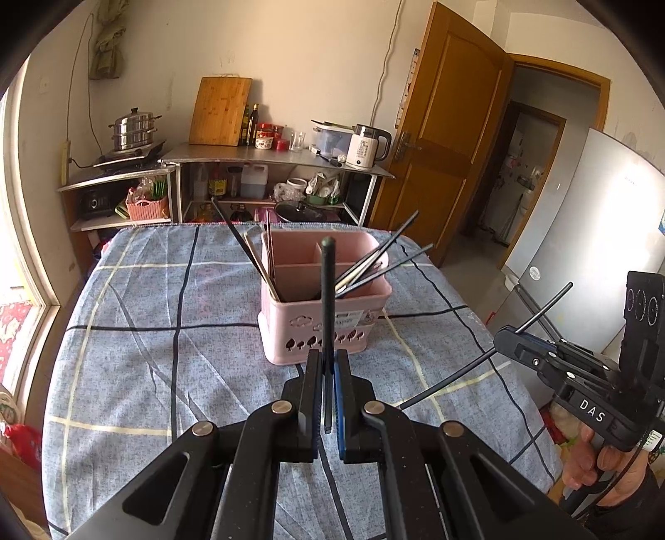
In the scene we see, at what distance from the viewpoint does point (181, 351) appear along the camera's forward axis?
291 mm

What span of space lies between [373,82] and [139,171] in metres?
1.474

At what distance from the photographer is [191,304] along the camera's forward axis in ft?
1.152

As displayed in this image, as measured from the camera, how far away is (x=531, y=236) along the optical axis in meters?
2.079

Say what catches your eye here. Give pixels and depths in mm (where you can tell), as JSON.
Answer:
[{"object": "black chopstick", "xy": [327, 299]}, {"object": "pink utensil basket", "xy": [291, 331], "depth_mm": 288}, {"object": "fridge", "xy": [590, 233]}, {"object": "blue checked cloth", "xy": [166, 332], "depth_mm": 304}, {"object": "kettle", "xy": [368, 148], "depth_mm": 1138}, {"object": "wooden door", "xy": [441, 158], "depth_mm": 1368}]

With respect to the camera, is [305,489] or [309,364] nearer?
[309,364]

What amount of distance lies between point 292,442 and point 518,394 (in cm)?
46.0

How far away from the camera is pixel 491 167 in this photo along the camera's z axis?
240.3 centimetres

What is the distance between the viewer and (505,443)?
263 mm

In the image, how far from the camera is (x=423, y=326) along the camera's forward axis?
0.430 m

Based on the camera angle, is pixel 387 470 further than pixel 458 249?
No

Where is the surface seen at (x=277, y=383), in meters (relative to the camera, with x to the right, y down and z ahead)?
(-0.064, 0.113, 0.293)

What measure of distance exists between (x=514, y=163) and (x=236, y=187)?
3532mm

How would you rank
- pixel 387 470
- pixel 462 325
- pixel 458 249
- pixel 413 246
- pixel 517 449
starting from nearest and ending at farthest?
pixel 387 470 < pixel 517 449 < pixel 462 325 < pixel 413 246 < pixel 458 249

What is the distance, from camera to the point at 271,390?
0.285 m

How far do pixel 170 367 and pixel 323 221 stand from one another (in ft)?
4.149

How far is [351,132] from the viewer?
1212mm

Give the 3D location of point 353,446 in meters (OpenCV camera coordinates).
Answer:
(0.007, 0.047, 0.067)
